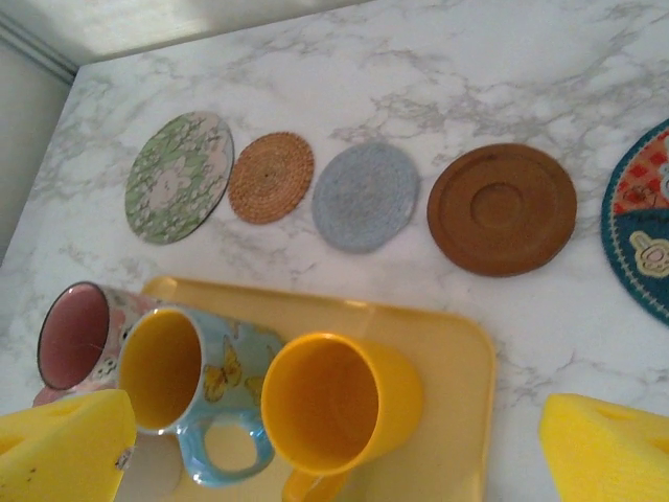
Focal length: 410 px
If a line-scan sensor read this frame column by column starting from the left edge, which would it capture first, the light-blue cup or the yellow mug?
The light-blue cup.

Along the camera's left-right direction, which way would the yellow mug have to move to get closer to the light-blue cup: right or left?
Left.

